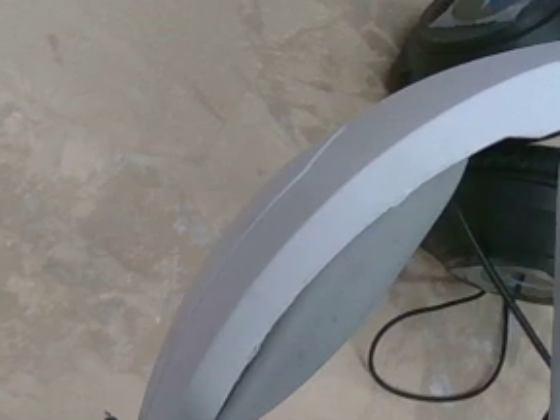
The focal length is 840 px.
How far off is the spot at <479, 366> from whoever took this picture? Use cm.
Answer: 45 cm
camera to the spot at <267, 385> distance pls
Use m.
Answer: 0.12 m
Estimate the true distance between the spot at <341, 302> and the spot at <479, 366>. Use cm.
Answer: 35 cm
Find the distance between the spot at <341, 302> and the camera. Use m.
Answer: 0.12 m
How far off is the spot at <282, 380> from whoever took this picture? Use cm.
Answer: 12 cm
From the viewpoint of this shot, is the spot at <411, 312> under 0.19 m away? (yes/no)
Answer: no
